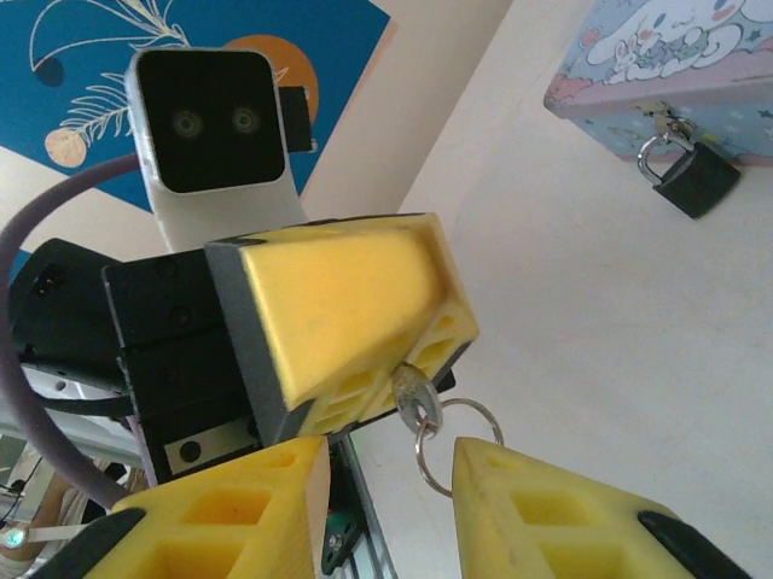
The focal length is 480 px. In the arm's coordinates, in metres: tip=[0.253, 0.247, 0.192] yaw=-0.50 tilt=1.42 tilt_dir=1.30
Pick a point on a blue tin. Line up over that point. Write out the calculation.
Blue tin: at (676, 72)
Where the gripper would land: right of the image
Offset right in the image ~ 0.086 m, ignoring height (the point only appears left of the landing spot because of the viewpoint)
Offset up in the image ~ 0.188 m
Image right, in the arm's axes = (cos(yaw), sin(yaw)) = (cos(-0.50), sin(-0.50)) = (0.878, -0.479)
Image up, in the arm's axes = (-sin(yaw), cos(yaw)) = (0.479, 0.878)
Move = offset right * image right + offset up * image up = 0.086 * (0.878, -0.479) + 0.188 * (0.479, 0.878) = (0.166, 0.124) m
New position = tip + move = (0.253, 0.247) + (0.166, 0.124) = (0.419, 0.371) m
Distance to move = sqrt(0.166**2 + 0.124**2) = 0.207 m
Lined up to begin with (within 0.02 m)? 0.207 >= 0.02, so no
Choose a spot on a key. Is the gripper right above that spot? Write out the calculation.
Key: at (411, 392)
Where the gripper would land: right of the image
Offset right in the image ~ 0.008 m, ignoring height (the point only appears left of the landing spot because of the viewpoint)
Offset up in the image ~ 0.011 m
Image right, in the arm's axes = (cos(yaw), sin(yaw)) = (cos(-0.50), sin(-0.50)) = (0.878, -0.479)
Image up, in the arm's axes = (-sin(yaw), cos(yaw)) = (0.479, 0.878)
Move = offset right * image right + offset up * image up = 0.008 * (0.878, -0.479) + 0.011 * (0.479, 0.878) = (0.012, 0.006) m
New position = tip + move = (0.253, 0.247) + (0.012, 0.006) = (0.265, 0.253) m
Distance to move = sqrt(0.012**2 + 0.006**2) = 0.013 m
Lined up (within 0.02 m)? 0.013 < 0.02, so yes
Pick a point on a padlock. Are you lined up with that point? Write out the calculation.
Padlock: at (683, 179)
Where the gripper would land: right of the image
Offset right in the image ~ 0.055 m, ignoring height (the point only appears left of the landing spot because of the viewpoint)
Offset up in the image ~ 0.184 m
Image right, in the arm's axes = (cos(yaw), sin(yaw)) = (cos(-0.50), sin(-0.50)) = (0.878, -0.479)
Image up, in the arm's axes = (-sin(yaw), cos(yaw)) = (0.479, 0.878)
Move = offset right * image right + offset up * image up = 0.055 * (0.878, -0.479) + 0.184 * (0.479, 0.878) = (0.136, 0.135) m
New position = tip + move = (0.253, 0.247) + (0.136, 0.135) = (0.389, 0.382) m
Distance to move = sqrt(0.136**2 + 0.135**2) = 0.192 m
Lined up (within 0.02 m)? 0.192 >= 0.02, so no
